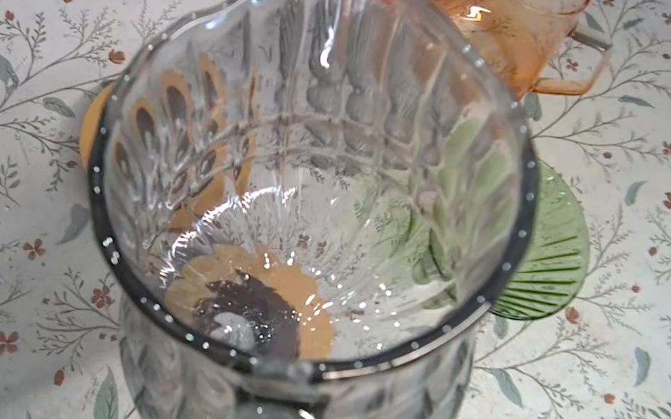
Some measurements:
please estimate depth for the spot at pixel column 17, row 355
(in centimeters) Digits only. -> 23.5
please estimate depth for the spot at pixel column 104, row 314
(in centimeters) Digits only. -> 26.1
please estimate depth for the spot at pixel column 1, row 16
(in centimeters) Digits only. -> 30.9
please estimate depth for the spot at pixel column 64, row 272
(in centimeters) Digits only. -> 26.2
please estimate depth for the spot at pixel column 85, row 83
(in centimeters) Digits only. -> 31.2
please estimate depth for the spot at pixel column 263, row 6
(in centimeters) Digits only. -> 11.3
